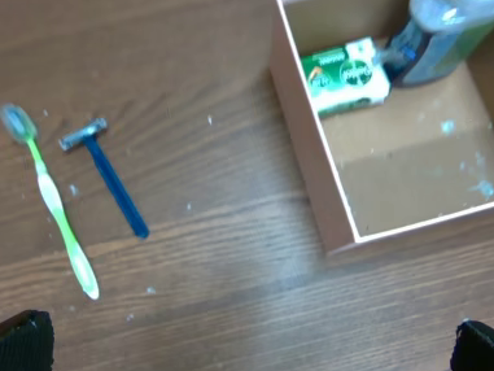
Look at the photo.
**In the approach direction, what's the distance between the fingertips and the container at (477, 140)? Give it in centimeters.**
approximately 29.0 centimeters

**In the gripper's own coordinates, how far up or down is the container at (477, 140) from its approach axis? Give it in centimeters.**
down by 5.8 centimeters

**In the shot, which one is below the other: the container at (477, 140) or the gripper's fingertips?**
the gripper's fingertips

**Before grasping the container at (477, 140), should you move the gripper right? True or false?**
true

